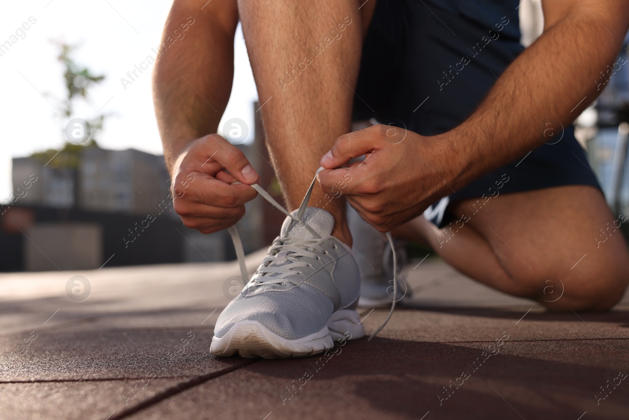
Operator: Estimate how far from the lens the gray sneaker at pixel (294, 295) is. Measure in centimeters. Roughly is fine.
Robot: Approximately 84 cm.
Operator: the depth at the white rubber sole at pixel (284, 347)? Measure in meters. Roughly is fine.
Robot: Estimated at 0.79 m.
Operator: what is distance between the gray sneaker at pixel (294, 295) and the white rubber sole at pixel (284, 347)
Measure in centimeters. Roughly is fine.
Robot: Approximately 7 cm.
